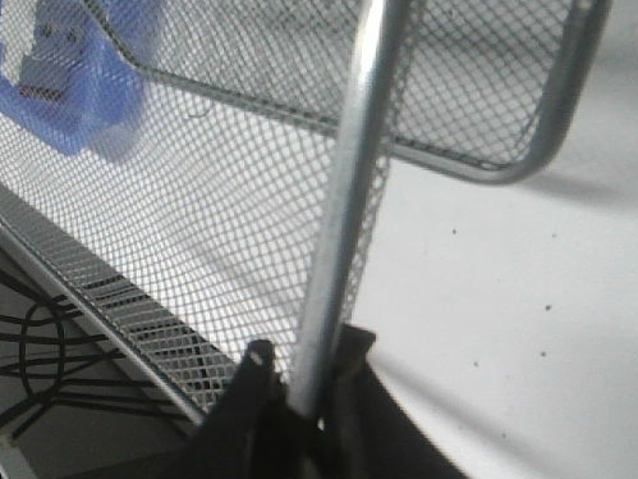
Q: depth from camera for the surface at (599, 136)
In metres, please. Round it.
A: approx. 0.19 m
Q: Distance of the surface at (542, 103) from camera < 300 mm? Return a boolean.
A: true
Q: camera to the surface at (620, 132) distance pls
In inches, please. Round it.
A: approx. 7 in
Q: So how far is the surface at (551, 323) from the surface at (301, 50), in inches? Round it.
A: approx. 4 in
